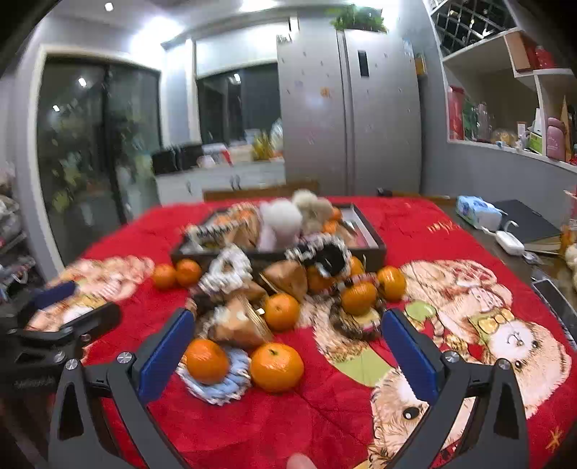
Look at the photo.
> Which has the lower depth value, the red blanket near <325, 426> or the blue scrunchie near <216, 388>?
The red blanket
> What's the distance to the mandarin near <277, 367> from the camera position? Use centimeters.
14.5 cm
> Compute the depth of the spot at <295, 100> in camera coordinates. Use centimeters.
114.4 cm
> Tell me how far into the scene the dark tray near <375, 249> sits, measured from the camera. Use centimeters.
27.8 cm
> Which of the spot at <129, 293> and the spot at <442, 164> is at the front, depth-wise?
The spot at <129, 293>
